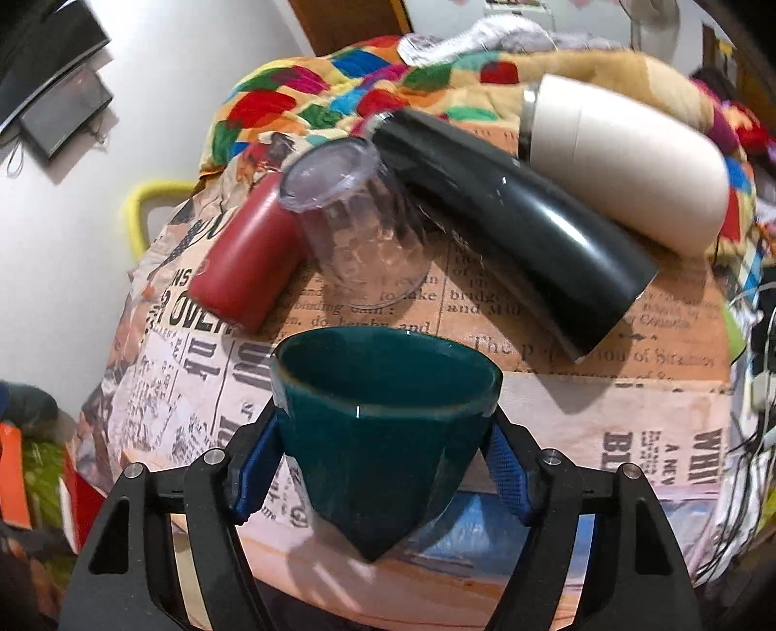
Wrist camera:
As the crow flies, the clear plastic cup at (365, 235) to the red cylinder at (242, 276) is 8.8 cm.
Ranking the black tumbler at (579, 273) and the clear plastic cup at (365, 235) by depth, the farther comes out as the clear plastic cup.
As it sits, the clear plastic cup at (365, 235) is 8.6 cm tall.
